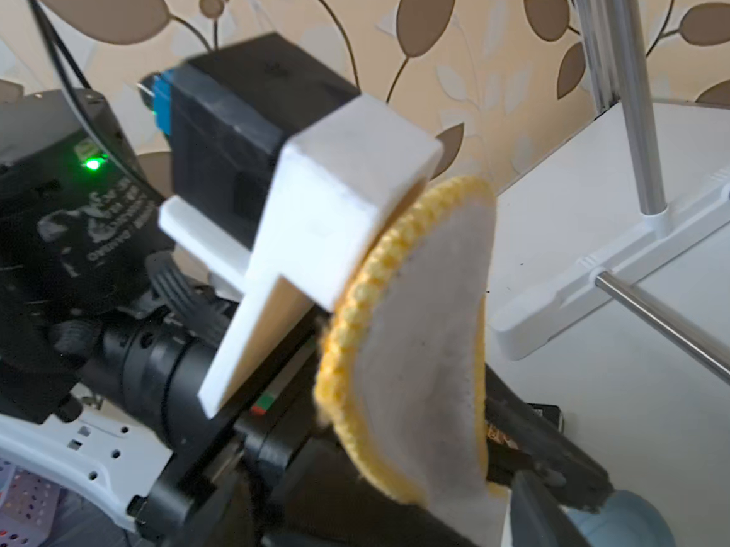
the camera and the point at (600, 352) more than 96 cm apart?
No
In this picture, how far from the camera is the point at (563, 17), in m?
About 0.667 m
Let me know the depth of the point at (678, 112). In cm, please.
About 57.7 cm
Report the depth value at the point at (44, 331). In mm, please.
About 153 mm
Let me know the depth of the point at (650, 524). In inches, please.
About 11.6 in
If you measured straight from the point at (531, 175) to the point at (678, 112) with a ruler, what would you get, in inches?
About 8.1 in
